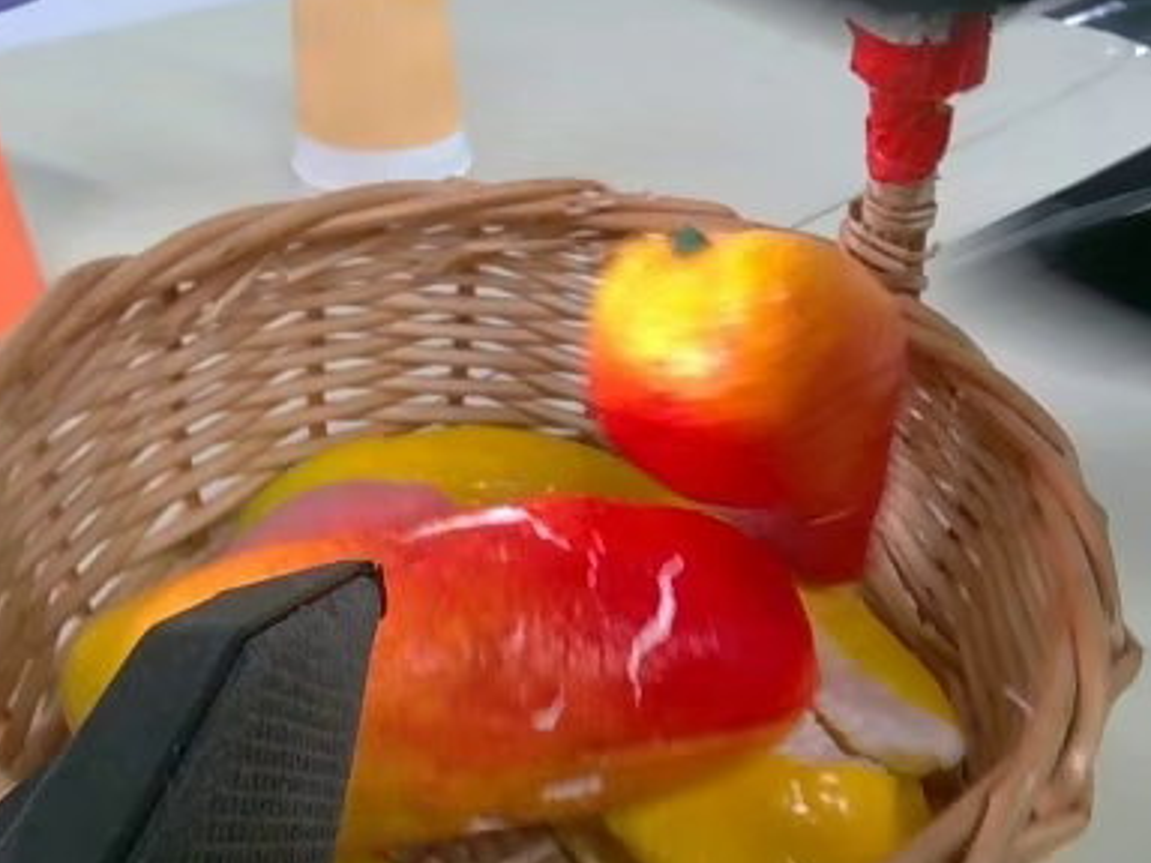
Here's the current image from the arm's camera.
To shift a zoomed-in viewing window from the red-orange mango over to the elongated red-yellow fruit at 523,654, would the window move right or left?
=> Left
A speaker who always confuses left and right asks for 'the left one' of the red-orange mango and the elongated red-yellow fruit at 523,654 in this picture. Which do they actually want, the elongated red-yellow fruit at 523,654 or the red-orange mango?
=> The red-orange mango
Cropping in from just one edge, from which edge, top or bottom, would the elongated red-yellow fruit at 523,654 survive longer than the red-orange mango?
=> Top
